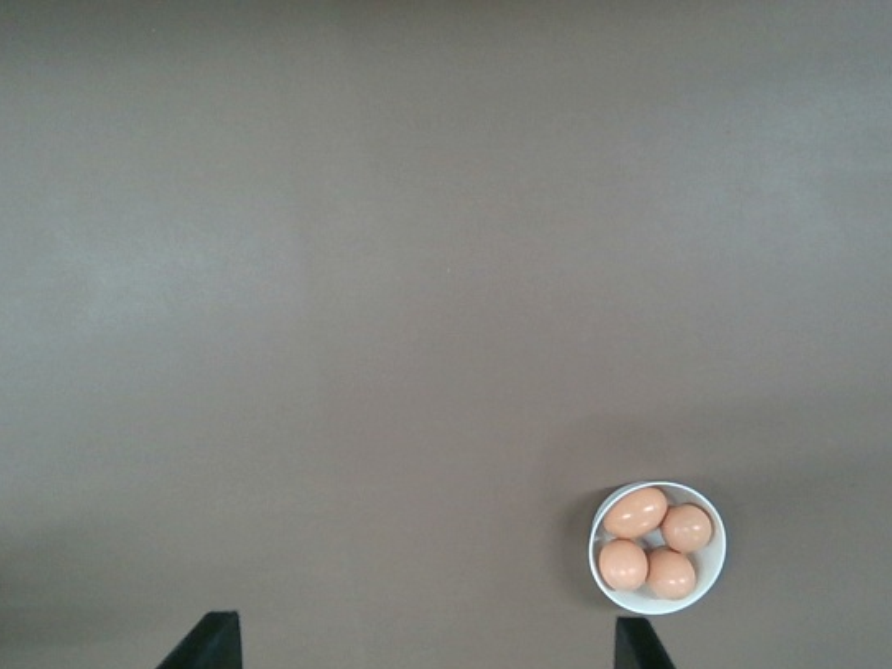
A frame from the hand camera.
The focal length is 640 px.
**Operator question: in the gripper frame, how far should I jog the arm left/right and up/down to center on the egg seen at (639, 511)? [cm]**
Go 15.4 centimeters right and 8.1 centimeters down.

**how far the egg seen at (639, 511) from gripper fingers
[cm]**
The egg seen at (639, 511) is 41.1 centimeters away.

